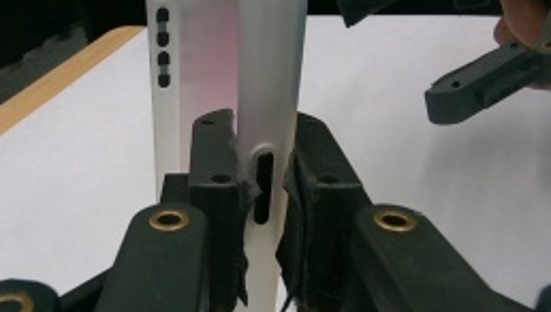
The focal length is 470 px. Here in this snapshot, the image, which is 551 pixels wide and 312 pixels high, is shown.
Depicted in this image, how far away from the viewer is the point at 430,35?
1.604ft

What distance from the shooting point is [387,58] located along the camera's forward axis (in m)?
0.46

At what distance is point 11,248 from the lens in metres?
0.30

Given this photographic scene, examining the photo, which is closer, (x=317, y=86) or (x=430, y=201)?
(x=430, y=201)

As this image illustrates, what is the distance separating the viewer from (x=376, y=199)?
31.0 centimetres

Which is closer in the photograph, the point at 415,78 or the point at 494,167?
the point at 494,167

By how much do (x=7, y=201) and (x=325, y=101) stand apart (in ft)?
0.91

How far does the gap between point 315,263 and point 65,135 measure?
1.286 feet

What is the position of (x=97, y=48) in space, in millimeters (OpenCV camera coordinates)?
(-248, -150, 624)

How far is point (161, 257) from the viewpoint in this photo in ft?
0.22

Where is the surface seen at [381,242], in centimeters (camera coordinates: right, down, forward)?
(1.6, 1.3, 7.3)

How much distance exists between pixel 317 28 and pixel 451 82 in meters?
0.36

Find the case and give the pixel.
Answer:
[227,63]

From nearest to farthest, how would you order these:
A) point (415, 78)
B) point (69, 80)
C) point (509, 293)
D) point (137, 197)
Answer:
1. point (509, 293)
2. point (137, 197)
3. point (415, 78)
4. point (69, 80)

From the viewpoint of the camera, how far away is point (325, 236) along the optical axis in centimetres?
8.6

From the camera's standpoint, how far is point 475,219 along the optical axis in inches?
11.40

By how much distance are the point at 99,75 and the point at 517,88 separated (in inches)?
17.21

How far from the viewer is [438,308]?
60 millimetres
